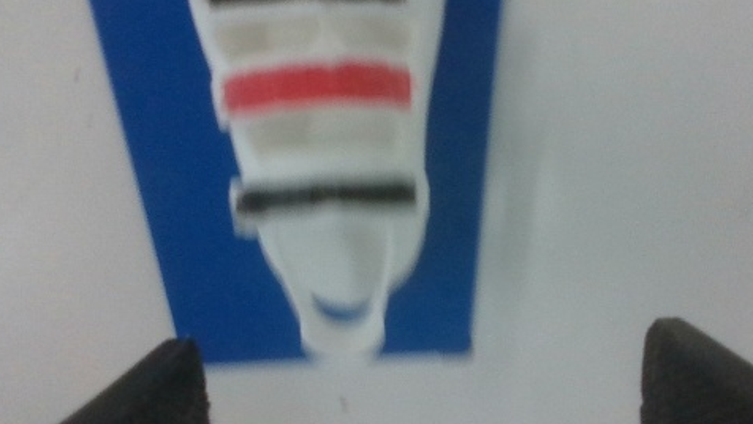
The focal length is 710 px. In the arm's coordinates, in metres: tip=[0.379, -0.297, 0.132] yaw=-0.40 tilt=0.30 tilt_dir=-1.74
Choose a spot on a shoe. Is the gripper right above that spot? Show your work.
Shoe: at (318, 124)
Going straight down, the gripper lands at: (404, 146)
Offset right in the image ≈ -0.019 m
Offset up in the image ≈ 0.008 m
Image right, in the arm's axes = (cos(yaw), sin(yaw)) = (cos(-0.40), sin(-0.40)) = (0.921, -0.389)
Image up, in the arm's axes = (-sin(yaw), cos(yaw)) = (0.389, 0.921)
Move = offset right × image right + offset up × image up = -0.019 × (0.921, -0.389) + 0.008 × (0.389, 0.921) = (-0.014, 0.015) m
Goal = tip + move = (0.379, -0.297) + (-0.014, 0.015) = (0.365, -0.282) m
Length of the move = √((-0.014)² + 0.015²) = 0.021 m
Lined up (within 0.02 m)? 0.021 ≥ 0.02, so no
